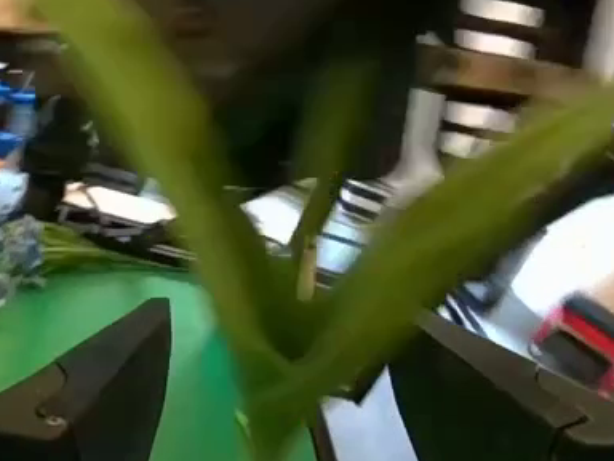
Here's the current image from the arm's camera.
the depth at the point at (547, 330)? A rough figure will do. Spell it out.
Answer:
three thousand one hundred forty-four millimetres
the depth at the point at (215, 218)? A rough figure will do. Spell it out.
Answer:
ninety millimetres
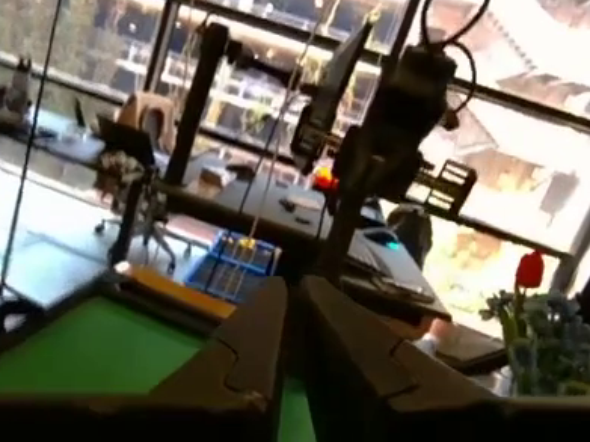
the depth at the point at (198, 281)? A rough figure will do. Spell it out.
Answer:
two thousand seven hundred forty-three millimetres
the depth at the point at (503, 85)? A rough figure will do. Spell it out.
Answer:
three thousand four hundred seventy-seven millimetres
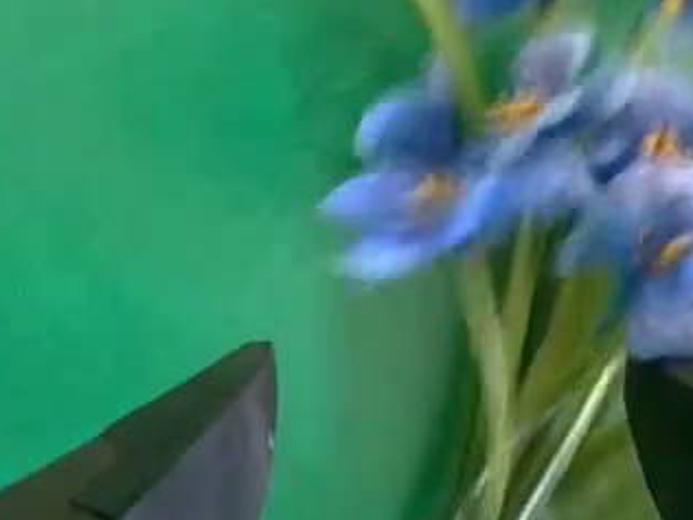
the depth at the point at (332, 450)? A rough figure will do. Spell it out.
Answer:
one hundred eighty-four millimetres
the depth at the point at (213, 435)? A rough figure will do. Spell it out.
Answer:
seventy-five millimetres
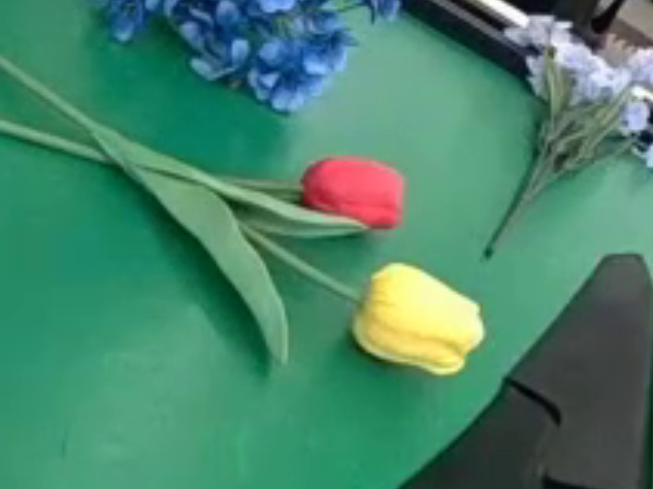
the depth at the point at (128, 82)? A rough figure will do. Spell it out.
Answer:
four hundred fifty-six millimetres
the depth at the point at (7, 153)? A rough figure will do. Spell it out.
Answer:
three hundred seventy-seven millimetres
